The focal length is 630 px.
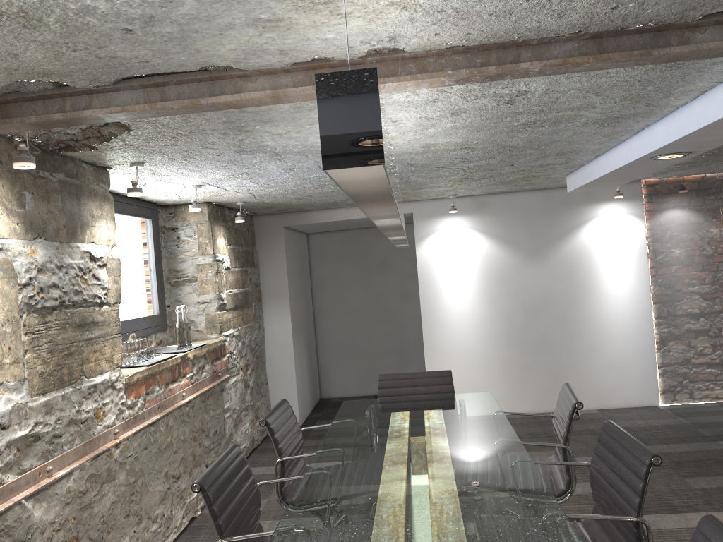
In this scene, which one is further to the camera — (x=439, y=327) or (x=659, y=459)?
(x=439, y=327)

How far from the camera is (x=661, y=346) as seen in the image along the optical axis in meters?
5.78

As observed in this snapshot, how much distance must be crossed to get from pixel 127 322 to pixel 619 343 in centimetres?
442

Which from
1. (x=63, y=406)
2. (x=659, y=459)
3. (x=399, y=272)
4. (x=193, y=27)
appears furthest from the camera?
(x=399, y=272)

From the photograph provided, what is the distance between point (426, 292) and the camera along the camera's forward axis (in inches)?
241

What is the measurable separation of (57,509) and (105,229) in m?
1.35

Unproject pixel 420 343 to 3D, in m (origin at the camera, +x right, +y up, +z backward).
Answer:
(0.71, -0.87, -7.49)

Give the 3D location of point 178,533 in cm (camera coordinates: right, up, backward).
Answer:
(-109, -158, -375)

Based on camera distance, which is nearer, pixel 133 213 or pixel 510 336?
pixel 133 213

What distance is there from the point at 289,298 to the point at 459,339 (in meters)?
1.72

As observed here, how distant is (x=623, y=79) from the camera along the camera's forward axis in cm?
237

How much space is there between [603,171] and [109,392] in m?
3.31

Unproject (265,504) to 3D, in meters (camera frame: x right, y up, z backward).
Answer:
(-0.65, -1.56, -4.20)

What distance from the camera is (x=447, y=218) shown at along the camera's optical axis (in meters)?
6.10

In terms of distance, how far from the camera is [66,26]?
1.50 meters

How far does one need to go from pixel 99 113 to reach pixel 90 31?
45 cm

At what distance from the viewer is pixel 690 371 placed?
5202 millimetres

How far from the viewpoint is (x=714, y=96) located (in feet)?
8.56

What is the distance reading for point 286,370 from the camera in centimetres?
625

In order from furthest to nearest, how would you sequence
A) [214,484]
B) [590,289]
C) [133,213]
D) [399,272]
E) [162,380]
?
[399,272]
[590,289]
[133,213]
[162,380]
[214,484]

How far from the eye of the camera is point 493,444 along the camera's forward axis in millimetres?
2715

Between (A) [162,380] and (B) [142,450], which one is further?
(A) [162,380]

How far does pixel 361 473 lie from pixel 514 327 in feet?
12.7
